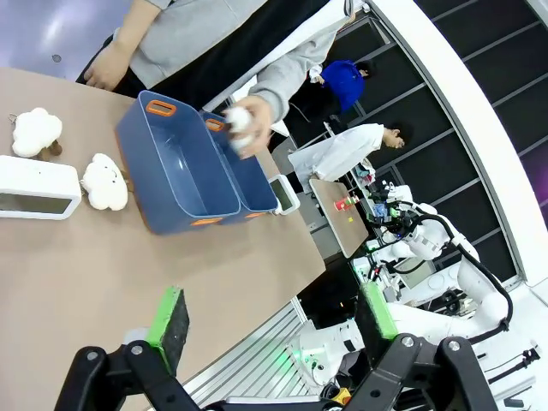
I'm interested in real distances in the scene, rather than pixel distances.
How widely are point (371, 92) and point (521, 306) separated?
3988 mm

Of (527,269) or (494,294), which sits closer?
(494,294)

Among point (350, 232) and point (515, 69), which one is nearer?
point (350, 232)

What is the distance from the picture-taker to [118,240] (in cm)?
45.7

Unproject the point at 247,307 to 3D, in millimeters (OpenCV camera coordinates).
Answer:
(-59, 216, 664)

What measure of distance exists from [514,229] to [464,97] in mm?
2068

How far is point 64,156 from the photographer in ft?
1.384

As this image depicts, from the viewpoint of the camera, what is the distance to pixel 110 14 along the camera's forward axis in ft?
6.217

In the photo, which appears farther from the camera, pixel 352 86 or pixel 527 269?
pixel 527 269

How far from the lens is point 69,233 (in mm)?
381

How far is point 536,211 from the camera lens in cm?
335.1

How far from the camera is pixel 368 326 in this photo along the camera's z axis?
0.122 metres

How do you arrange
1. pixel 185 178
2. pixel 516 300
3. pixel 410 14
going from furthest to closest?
1. pixel 410 14
2. pixel 516 300
3. pixel 185 178

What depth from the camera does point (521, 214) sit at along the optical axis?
11.393ft

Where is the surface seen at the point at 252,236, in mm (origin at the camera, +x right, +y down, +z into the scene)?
(-58, 71, 828)

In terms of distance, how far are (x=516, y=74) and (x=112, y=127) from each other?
506.2cm

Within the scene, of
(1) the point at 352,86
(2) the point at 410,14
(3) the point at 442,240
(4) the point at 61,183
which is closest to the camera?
(4) the point at 61,183

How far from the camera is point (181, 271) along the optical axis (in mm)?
549

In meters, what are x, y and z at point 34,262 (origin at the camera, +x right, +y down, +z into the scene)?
(-0.310, 0.068, 0.314)

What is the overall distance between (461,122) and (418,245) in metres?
3.756

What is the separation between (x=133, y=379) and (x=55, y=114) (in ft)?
1.738

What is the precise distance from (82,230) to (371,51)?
5.131 metres

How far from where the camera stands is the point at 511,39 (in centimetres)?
314.0
